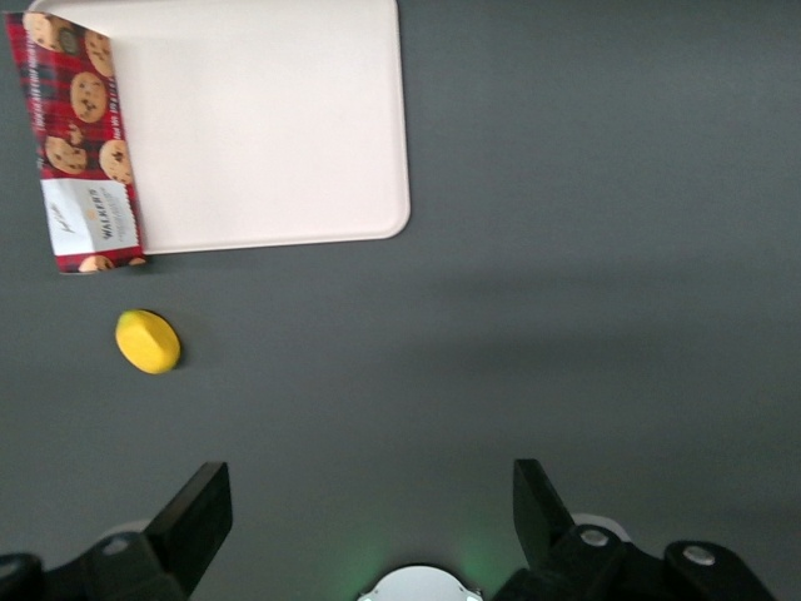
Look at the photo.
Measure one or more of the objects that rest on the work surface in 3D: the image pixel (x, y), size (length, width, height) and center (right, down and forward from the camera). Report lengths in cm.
- yellow lemon: [144, 338], [8.2, 5.5, 3.1], [-30.1, 4.6, 58.6] cm

